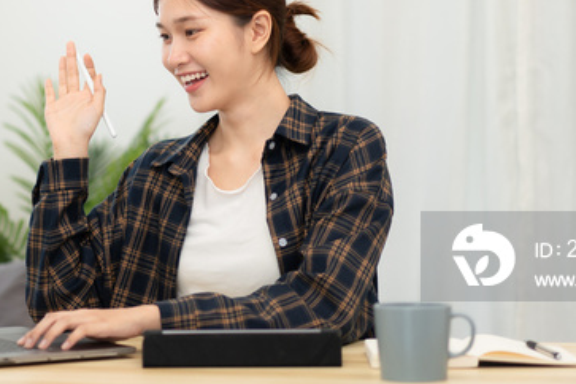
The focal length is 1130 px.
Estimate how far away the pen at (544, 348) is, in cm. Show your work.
Edge pixels: (524, 341), (560, 357)
True span across the line of sight: about 4.6 cm
Span in the image = sqrt((560 - 524)^2 + (357 - 341)^2) = 39 px
Depth = focal length * true span / span in the image = 1130 * 4.6 / 39 = 133.3 cm
